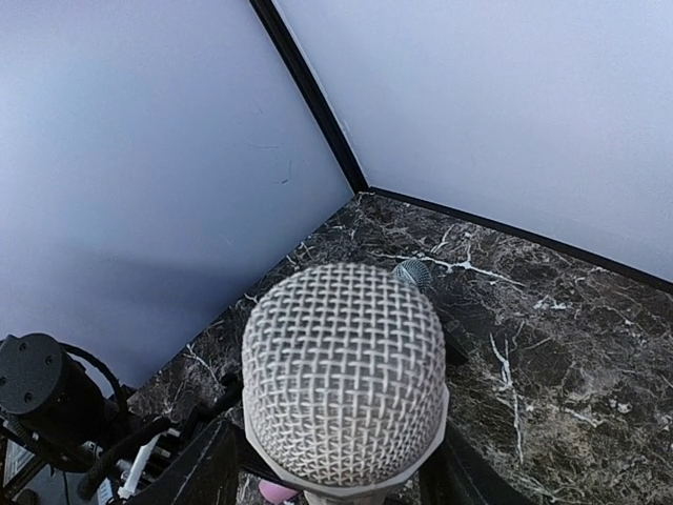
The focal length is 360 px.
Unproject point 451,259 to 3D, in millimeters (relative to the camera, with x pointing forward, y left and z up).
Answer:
(540, -194, -9)

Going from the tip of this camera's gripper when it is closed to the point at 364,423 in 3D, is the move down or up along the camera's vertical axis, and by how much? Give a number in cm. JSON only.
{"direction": "up", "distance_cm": 2.0}

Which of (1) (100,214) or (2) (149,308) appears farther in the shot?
(2) (149,308)

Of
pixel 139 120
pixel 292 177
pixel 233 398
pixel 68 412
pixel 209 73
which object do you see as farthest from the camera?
pixel 292 177

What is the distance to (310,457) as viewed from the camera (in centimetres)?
6.4

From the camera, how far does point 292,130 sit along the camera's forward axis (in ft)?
2.426

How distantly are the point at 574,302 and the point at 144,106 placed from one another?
74.6 cm

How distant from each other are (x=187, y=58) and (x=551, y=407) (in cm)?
77.4

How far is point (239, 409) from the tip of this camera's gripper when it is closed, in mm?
463

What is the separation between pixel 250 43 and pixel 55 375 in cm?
67.6

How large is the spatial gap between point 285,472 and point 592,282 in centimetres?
48.0

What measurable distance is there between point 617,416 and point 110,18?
92.3cm

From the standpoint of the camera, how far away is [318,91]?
0.713m

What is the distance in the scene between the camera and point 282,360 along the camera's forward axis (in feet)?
0.228

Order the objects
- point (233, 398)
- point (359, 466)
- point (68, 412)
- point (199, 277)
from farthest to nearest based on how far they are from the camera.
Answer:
point (199, 277) > point (233, 398) > point (68, 412) > point (359, 466)

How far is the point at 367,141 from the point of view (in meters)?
0.722

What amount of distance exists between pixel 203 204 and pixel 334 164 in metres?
0.319

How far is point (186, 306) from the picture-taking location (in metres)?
0.723

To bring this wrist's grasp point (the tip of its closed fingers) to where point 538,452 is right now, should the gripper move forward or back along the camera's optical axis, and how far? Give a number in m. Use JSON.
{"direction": "forward", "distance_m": 0.192}

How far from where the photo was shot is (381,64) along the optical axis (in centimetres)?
52.6

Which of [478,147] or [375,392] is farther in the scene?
[478,147]

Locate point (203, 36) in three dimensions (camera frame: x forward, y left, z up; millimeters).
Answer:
(570, 235, 411)

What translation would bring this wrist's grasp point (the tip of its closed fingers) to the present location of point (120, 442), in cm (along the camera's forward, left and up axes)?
(9.2, 13.5, -7.1)

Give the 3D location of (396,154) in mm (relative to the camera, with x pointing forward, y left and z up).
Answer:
(671, -135, 192)

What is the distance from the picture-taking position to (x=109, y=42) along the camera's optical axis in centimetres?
48.1

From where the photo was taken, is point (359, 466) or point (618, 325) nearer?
point (359, 466)

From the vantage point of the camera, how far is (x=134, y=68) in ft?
1.715
